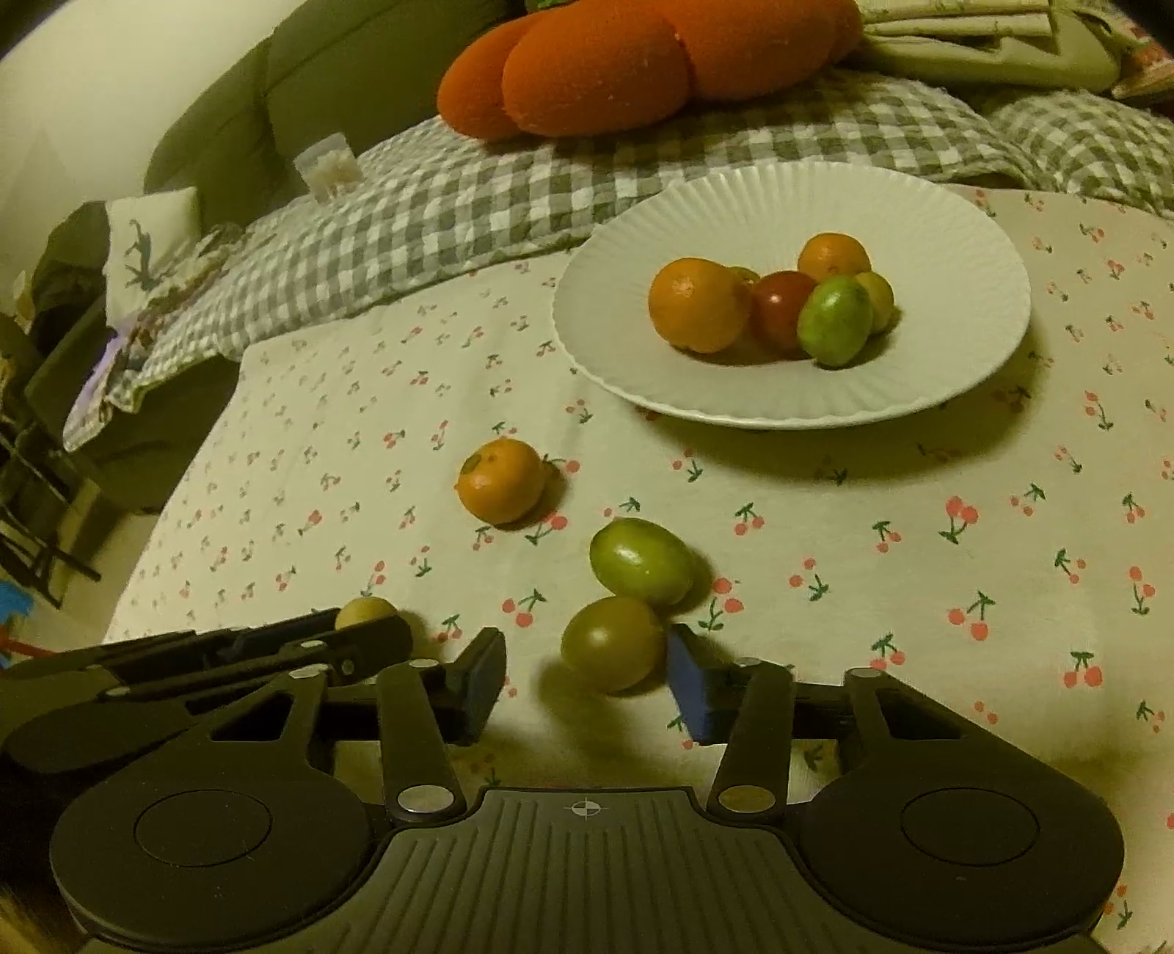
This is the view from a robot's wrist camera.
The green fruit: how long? Around 3.7 centimeters
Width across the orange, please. Around 3.3 centimeters
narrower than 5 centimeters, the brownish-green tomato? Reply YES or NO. YES
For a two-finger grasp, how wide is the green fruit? Around 2.4 centimeters
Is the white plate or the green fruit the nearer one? The green fruit
